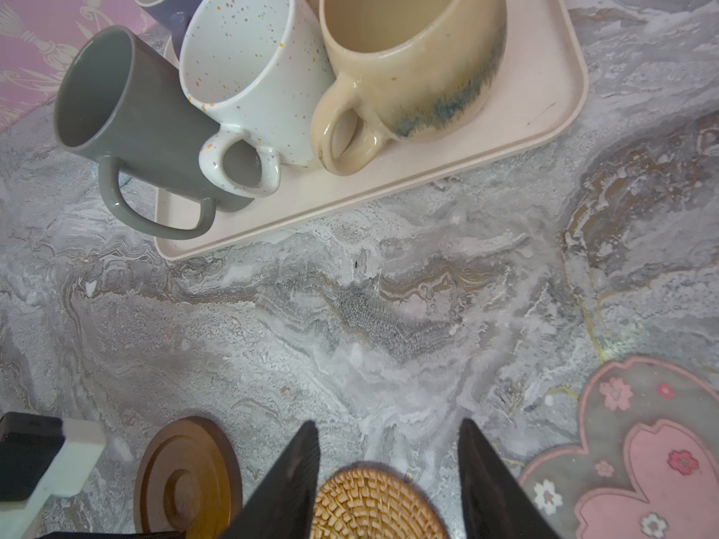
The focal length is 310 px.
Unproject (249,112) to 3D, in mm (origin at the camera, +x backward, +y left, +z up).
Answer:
(-181, 62, 85)

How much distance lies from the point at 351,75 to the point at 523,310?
0.516 ft

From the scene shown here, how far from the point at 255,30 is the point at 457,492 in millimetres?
315

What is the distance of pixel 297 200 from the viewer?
0.265m

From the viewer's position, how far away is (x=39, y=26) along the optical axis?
460 mm

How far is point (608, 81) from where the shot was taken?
0.175 metres

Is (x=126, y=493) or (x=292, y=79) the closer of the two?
(x=292, y=79)

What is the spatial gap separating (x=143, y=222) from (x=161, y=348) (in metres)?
0.151

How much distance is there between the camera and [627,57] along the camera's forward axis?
0.172 m

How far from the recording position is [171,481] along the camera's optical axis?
0.276 meters

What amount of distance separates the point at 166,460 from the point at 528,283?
31.8cm

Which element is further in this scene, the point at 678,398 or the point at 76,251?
the point at 76,251

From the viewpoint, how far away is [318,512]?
213 mm

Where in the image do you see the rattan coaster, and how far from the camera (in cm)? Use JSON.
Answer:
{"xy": [372, 506], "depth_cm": 19.7}

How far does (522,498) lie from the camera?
0.206 feet

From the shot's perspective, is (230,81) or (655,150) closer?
(655,150)

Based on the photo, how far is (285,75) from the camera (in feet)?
0.562

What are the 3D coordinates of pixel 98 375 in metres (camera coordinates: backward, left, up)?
(-0.351, 0.272, -0.104)
